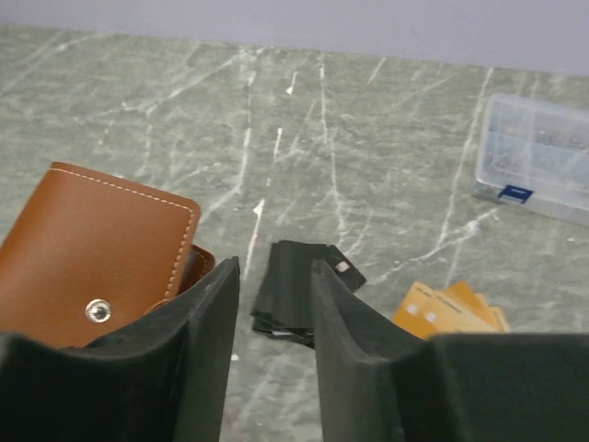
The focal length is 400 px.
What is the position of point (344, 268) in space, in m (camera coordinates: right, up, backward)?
(0.051, -0.049, -0.410)

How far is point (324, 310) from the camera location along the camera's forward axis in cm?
10.0

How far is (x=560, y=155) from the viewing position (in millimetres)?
429

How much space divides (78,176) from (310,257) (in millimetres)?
271

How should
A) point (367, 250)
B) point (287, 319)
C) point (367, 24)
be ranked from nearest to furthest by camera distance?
point (287, 319), point (367, 250), point (367, 24)

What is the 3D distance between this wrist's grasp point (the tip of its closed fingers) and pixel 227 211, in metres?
0.310

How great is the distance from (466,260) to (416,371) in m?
0.412

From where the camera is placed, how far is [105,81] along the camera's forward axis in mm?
566

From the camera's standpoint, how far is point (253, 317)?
386 millimetres

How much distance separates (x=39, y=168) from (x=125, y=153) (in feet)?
0.349

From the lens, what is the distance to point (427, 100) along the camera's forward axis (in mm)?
535

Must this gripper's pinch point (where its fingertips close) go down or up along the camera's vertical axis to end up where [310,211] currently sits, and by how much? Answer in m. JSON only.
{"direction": "up", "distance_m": 0.029}

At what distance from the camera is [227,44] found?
60.4 cm

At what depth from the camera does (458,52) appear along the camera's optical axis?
1.837 ft

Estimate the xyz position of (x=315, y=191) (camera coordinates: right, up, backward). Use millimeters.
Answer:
(24, 33, -462)

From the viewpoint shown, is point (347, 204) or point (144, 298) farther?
point (347, 204)

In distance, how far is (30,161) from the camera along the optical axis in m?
0.492

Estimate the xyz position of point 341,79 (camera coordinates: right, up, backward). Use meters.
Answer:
(0.066, 0.198, -0.559)

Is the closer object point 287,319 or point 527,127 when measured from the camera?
point 287,319

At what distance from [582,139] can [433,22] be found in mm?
236

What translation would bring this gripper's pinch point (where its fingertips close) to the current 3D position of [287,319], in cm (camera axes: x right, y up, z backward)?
(0.1, -7.2, -22.0)

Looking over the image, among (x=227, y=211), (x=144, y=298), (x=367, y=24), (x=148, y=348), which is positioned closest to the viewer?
(x=148, y=348)

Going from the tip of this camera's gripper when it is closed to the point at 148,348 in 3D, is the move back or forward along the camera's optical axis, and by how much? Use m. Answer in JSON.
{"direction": "back", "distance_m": 0.081}

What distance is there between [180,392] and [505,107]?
0.499m

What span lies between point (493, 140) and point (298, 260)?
25.5cm

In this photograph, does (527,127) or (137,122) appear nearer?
(527,127)

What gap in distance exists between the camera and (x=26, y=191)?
0.468m
